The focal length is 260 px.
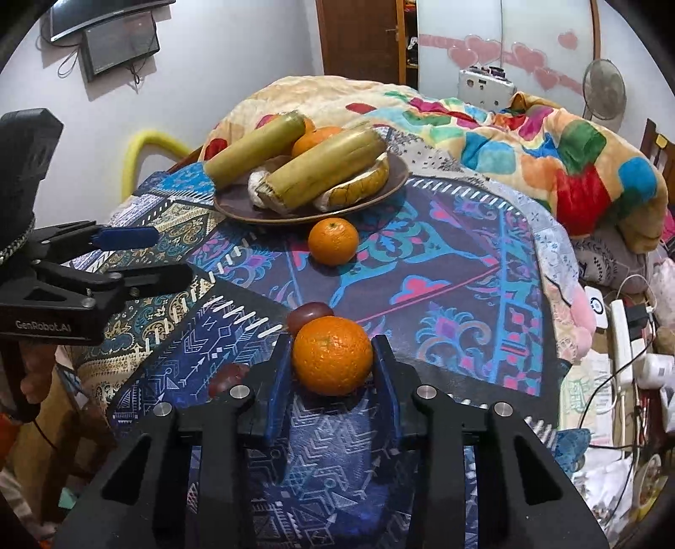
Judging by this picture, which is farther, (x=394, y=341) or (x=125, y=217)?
(x=125, y=217)

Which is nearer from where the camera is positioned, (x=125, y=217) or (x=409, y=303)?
(x=409, y=303)

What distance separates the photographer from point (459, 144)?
16.26 inches

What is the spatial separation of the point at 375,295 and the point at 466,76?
169.0 cm

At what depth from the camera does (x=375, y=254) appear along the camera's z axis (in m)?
0.183

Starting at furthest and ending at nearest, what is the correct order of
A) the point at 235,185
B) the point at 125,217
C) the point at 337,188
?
the point at 125,217 > the point at 235,185 > the point at 337,188

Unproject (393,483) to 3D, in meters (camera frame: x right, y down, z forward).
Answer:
(0.028, 0.088, 0.086)

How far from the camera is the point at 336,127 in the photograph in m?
0.228

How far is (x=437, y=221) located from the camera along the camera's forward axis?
0.203 meters

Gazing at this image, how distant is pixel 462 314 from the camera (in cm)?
14.1

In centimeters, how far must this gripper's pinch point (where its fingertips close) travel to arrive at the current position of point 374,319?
3.3

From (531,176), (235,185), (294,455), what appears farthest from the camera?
(531,176)

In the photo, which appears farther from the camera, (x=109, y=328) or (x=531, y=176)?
(x=531, y=176)

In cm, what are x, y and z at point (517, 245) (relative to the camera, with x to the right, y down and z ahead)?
(15.3, -2.8, 17.2)

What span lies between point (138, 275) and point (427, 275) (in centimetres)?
17.2

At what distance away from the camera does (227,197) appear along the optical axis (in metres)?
0.233

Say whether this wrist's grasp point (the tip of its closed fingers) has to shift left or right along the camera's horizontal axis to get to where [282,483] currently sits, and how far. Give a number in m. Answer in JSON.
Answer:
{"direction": "left", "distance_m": 0.022}

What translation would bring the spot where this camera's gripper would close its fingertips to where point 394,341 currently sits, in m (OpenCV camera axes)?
(0.034, -0.004, 0.007)

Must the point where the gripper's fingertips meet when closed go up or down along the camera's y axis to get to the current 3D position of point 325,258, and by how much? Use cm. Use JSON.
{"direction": "up", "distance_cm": 5.0}

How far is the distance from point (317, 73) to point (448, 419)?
117.87 inches

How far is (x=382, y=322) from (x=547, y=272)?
37.0 centimetres

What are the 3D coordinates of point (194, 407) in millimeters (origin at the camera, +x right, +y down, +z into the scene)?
(-43, 41, 68)

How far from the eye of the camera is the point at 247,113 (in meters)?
0.622

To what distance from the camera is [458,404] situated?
70 millimetres

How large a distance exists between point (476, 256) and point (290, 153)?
0.669 feet

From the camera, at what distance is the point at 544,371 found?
0.351ft

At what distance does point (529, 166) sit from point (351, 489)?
0.556 meters
